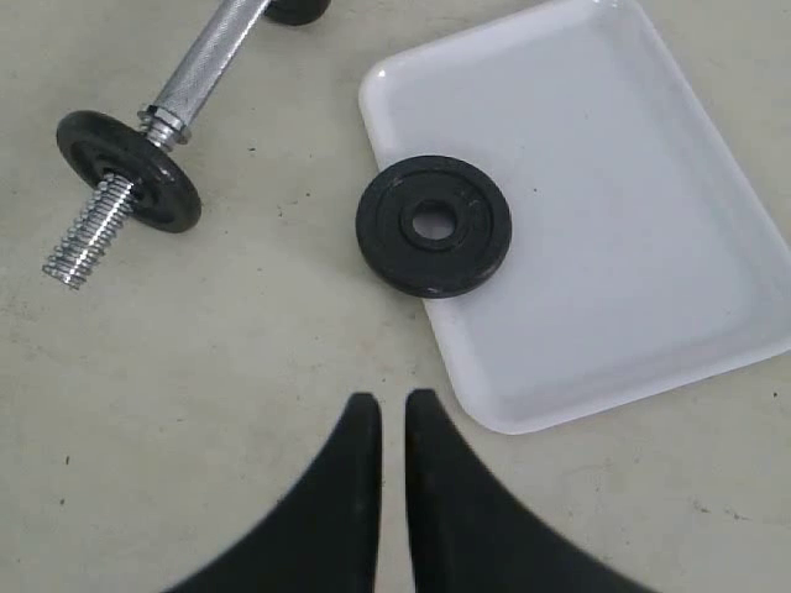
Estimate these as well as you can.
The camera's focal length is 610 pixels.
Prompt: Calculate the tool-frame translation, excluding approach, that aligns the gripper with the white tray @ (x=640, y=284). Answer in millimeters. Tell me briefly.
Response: Move the gripper 145mm to the right and 58mm down.

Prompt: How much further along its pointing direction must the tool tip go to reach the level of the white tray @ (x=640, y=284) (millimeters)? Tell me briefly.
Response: Estimated 222mm.

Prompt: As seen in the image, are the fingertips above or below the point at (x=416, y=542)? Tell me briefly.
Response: The fingertips appear above the point at (x=416, y=542) in the image.

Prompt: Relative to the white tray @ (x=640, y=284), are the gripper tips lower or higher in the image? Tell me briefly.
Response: The gripper tips are lower in the image.

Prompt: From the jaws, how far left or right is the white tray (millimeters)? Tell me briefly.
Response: Roughly 145mm to the right.

